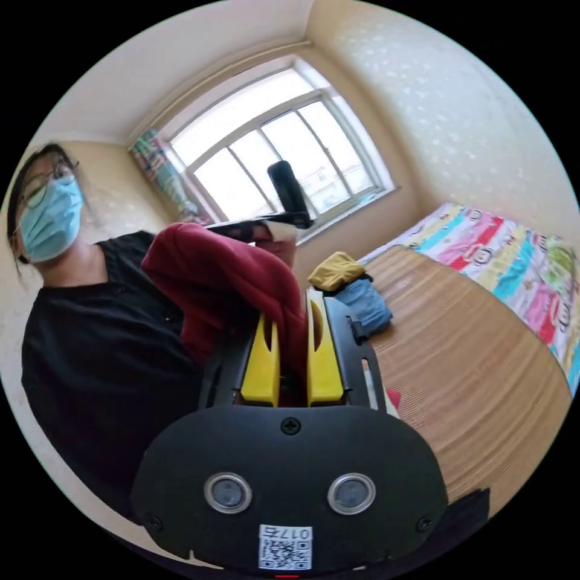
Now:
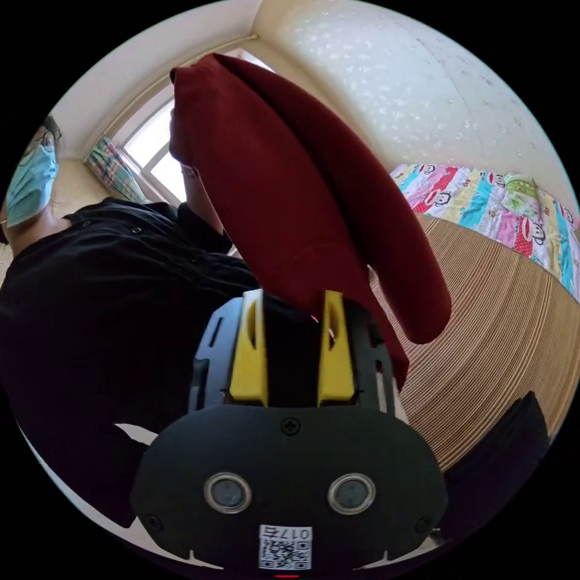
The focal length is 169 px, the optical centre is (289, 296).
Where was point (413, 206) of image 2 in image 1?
[451, 260]
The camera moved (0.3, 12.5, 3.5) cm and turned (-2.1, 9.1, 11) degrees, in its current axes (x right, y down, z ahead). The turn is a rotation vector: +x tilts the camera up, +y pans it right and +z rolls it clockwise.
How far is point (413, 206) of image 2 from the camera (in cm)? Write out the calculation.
Same point in image 1: (451, 260)
Lens distortion: too large to triangulate
Depth ≈ 69.1 cm
